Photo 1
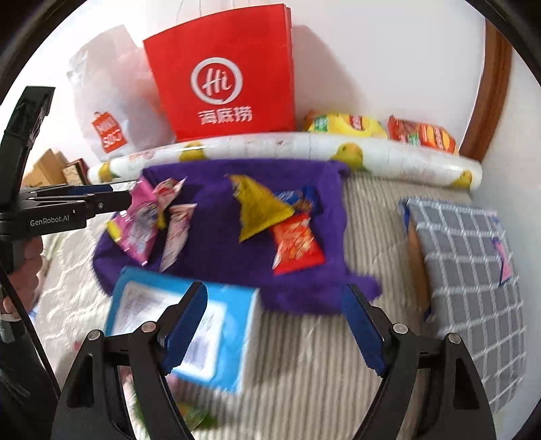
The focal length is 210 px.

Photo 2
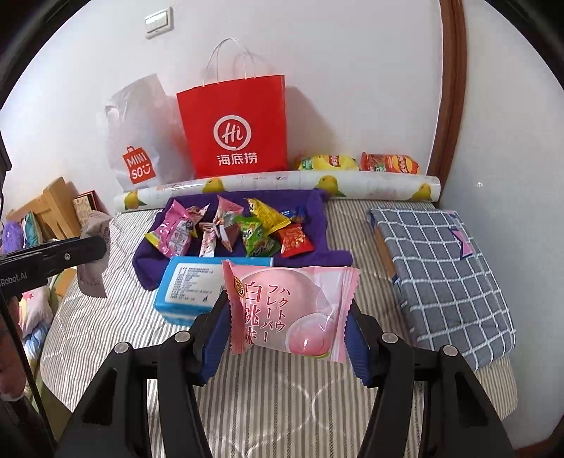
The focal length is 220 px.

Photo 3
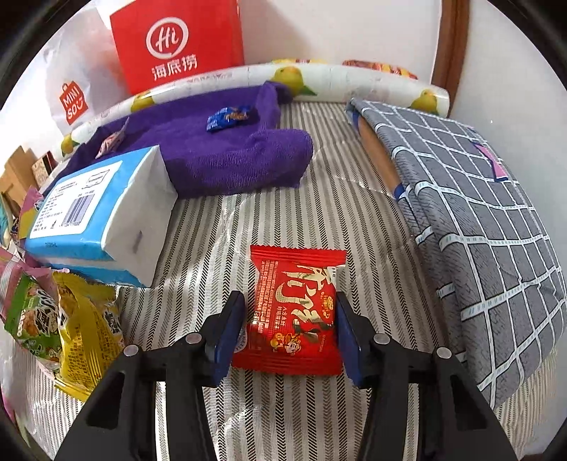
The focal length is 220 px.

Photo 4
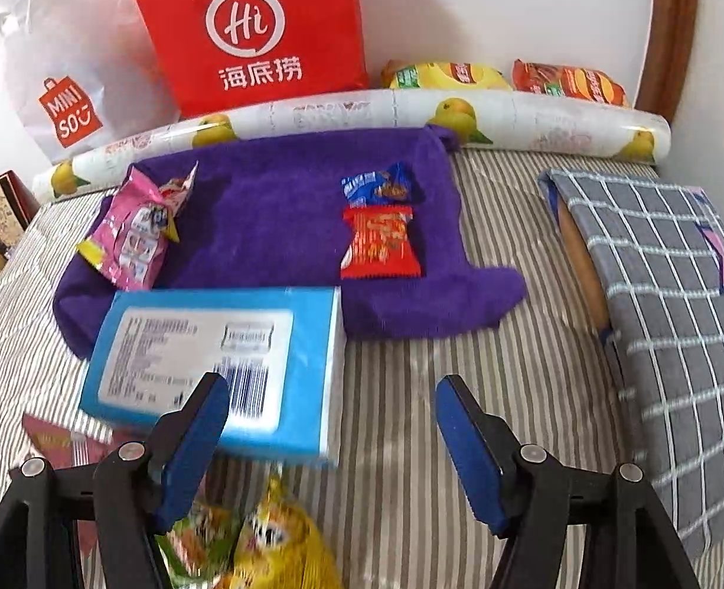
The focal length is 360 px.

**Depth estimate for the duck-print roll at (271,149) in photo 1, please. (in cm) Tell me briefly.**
It's about 29.2 centimeters away.

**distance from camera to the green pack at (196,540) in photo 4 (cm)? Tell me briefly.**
It's roughly 12.6 centimeters from the lens.

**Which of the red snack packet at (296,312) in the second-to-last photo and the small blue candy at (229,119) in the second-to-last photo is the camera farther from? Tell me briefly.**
The small blue candy is the more distant one.

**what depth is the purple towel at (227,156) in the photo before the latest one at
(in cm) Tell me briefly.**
Estimated at 14.7 centimeters.

